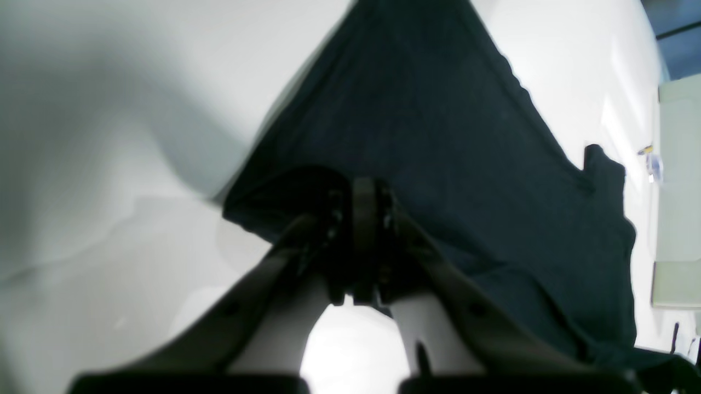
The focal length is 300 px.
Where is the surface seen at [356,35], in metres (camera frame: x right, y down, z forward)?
(0.000, -0.123, 0.221)

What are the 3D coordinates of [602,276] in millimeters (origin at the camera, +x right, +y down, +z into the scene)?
(373, 115, 447)

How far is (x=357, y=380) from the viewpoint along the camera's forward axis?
214 mm

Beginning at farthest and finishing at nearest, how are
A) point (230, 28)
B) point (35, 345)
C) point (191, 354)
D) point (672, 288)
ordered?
point (672, 288), point (230, 28), point (35, 345), point (191, 354)

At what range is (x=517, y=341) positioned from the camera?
2.15 inches

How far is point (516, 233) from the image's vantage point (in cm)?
33.2

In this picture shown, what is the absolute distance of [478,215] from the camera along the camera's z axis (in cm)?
30.0

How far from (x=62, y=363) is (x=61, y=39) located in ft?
0.48

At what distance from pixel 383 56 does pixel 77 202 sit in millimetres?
216

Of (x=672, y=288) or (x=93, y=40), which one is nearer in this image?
(x=93, y=40)

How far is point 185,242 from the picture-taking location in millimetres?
160

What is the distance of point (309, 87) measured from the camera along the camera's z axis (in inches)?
7.97

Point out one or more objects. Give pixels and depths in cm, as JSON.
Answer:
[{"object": "T-shirt", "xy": [438, 136], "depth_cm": 27.5}]

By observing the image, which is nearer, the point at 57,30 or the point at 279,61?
the point at 57,30

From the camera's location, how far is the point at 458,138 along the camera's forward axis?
29.1 centimetres

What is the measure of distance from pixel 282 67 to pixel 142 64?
7.7 cm

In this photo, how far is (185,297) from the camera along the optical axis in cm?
15.9

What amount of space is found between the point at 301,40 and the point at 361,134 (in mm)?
76
